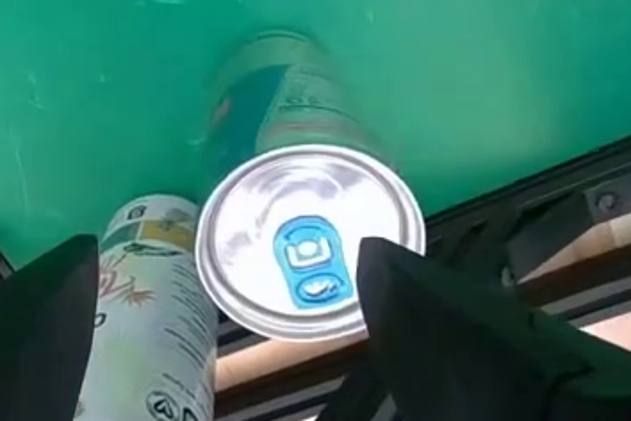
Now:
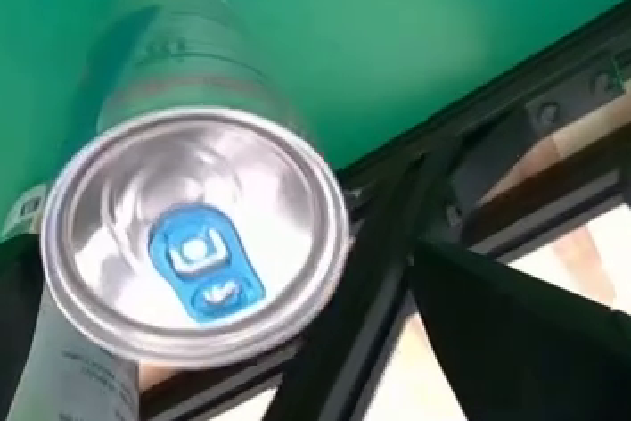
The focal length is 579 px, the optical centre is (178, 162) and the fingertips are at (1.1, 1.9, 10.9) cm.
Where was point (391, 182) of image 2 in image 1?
[452, 241]
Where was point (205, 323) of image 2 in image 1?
[303, 310]
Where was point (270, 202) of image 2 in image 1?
[367, 222]
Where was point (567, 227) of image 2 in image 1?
[616, 310]
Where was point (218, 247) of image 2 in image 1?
[324, 250]
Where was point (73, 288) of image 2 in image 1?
[212, 267]
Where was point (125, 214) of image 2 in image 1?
[261, 216]
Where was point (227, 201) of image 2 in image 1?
[336, 216]
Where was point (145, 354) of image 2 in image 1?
[254, 325]
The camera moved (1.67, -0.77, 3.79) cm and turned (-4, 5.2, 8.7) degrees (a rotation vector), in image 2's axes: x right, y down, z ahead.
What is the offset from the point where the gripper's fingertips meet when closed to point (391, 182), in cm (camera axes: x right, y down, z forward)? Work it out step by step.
Match in image 1: (452, 241)
Lens distortion: small
Corrected for the turn = (452, 241) rotated by (4, -5.2, -8.7) degrees = (395, 162)
Disparity in y = 162 − 182 = -20 px
Pixels from centre = 162 − 162 = 0 px
Depth = (focal length × move down − pixels from centre × move ahead) ÷ disparity = (579 × (-0.77) − 0 × 3.79) ÷ (-20) = (-445.83 − 0) ÷ (-20) = -445.83 ÷ (-20) = 22.3 cm
Right of the camera = (x − centre x) × depth ÷ focal length = (391 − 178) × 22.3 ÷ 579 = 8.2 cm
Down from the camera = (y − centre y) × depth ÷ focal length = (182 − 162) × 22.3 ÷ 579 = 0.8 cm
From the fingertips = (right, down, depth) − fingertips = (8.2, 0.8, 22.3) − (1.1, 1.9, 10.9) = (7.1, -1.1, 11.4) cm
Between the fingers? no
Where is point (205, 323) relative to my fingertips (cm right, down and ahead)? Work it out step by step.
Match in image 1: (303, 310)
Lens distortion: small
Corrected for the turn = (303, 310) rotated by (4, -5.2, -8.7) degrees = (265, 250)
Disparity in y = 250 − 323 = -73 px
Pixels from centre = 250 − 162 = 88 px
Depth = (focal length × move down − pixels from centre × move ahead) ÷ disparity = (579 × (-0.77) − 88 × 3.79) ÷ (-73) = (-445.83 − 333.52) ÷ (-73) = -779.35 ÷ (-73) = 10.7 cm
Right of the camera = (x − centre x) × depth ÷ focal length = (205 − 178) × 10.7 ÷ 579 = 0.5 cm
Down from the camera = (y − centre y) × depth ÷ focal length = (323 − 162) × 10.7 ÷ 579 = 3.0 cm
From the fingertips = (right, down, depth) − fingertips = (0.5, 3.0, 10.7) − (1.1, 1.9, 10.9) = (-0.6, 1.1, -0.2) cm
Between the fingers? yes
